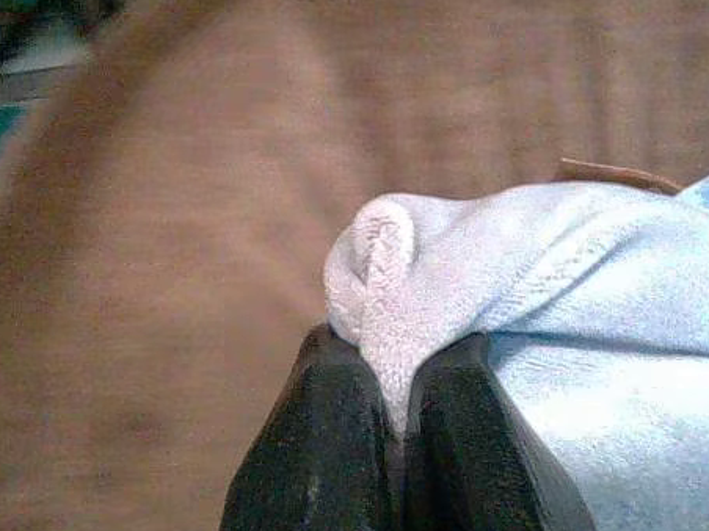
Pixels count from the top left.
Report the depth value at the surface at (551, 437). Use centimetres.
Roughly 9.3 centimeters.
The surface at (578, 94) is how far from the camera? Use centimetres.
Roughly 46.7 centimeters.
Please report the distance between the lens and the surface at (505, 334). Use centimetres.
Roughly 9.7 centimeters.
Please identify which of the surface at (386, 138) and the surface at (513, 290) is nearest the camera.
The surface at (513, 290).
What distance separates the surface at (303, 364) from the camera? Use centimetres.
Roughly 7.9 centimeters.
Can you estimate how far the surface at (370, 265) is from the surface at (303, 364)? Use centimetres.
Roughly 1.8 centimeters.
